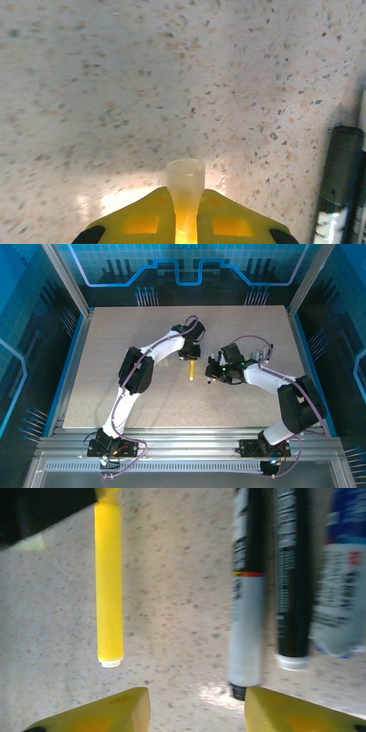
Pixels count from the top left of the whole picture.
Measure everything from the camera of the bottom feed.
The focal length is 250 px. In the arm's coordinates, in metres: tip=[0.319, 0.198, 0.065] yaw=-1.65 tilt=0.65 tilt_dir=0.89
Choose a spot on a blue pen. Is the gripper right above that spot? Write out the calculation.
Blue pen: at (349, 544)
Going straight down, the gripper lands at: (240, 666)
Offset right in the image ~ 0.045 m
Offset up in the image ~ 0.056 m
Image right, in the arm's axes = (cos(yaw), sin(yaw)) = (cos(-1.65), sin(-1.65)) = (-0.079, -0.997)
Image up, in the arm's axes = (-sin(yaw), cos(yaw)) = (0.997, -0.079)
Move = offset right * image right + offset up * image up = 0.045 * (-0.079, -0.997) + 0.056 * (0.997, -0.079) = (0.052, -0.049) m
New position = tip + move = (0.319, 0.198) + (0.052, -0.049) = (0.371, 0.149) m
Distance to move = sqrt(0.052**2 + (-0.049)**2) = 0.071 m
Lined up (within 0.02 m)? 0.071 >= 0.02, so no
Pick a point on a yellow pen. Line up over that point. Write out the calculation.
Yellow pen: at (109, 577)
Going straight down, the gripper lands at: (240, 666)
Offset right in the image ~ -0.078 m
Offset up in the image ~ 0.045 m
Image right, in the arm's axes = (cos(yaw), sin(yaw)) = (cos(-1.65), sin(-1.65)) = (-0.079, -0.997)
Image up, in the arm's axes = (-sin(yaw), cos(yaw)) = (0.997, -0.079)
Move = offset right * image right + offset up * image up = -0.078 * (-0.079, -0.997) + 0.045 * (0.997, -0.079) = (0.051, 0.074) m
New position = tip + move = (0.319, 0.198) + (0.051, 0.074) = (0.370, 0.272) m
Distance to move = sqrt(0.051**2 + 0.074**2) = 0.090 m
Lined up before moving (within 0.02 m)? 0.090 >= 0.02, so no
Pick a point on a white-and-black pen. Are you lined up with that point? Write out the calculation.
White-and-black pen: at (247, 590)
Going straight down, the gripper lands at: (240, 666)
Offset right in the image ~ 0.004 m
Offset up in the image ~ 0.038 m
Image right, in the arm's axes = (cos(yaw), sin(yaw)) = (cos(-1.65), sin(-1.65)) = (-0.079, -0.997)
Image up, in the arm's axes = (-sin(yaw), cos(yaw)) = (0.997, -0.079)
Move = offset right * image right + offset up * image up = 0.004 * (-0.079, -0.997) + 0.038 * (0.997, -0.079) = (0.038, -0.007) m
New position = tip + move = (0.319, 0.198) + (0.038, -0.007) = (0.357, 0.191) m
Distance to move = sqrt(0.038**2 + (-0.007)**2) = 0.039 m
Lined up (within 0.02 m)? 0.039 >= 0.02, so no
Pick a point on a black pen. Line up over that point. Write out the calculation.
Black pen: at (291, 564)
Going straight down, the gripper lands at: (240, 666)
Offset right in the image ~ 0.024 m
Offset up in the image ~ 0.049 m
Image right, in the arm's axes = (cos(yaw), sin(yaw)) = (cos(-1.65), sin(-1.65)) = (-0.079, -0.997)
Image up, in the arm's axes = (-sin(yaw), cos(yaw)) = (0.997, -0.079)
Move = offset right * image right + offset up * image up = 0.024 * (-0.079, -0.997) + 0.049 * (0.997, -0.079) = (0.047, -0.028) m
New position = tip + move = (0.319, 0.198) + (0.047, -0.028) = (0.366, 0.170) m
Distance to move = sqrt(0.047**2 + (-0.028)**2) = 0.055 m
Lined up before moving (within 0.02 m)? 0.055 >= 0.02, so no
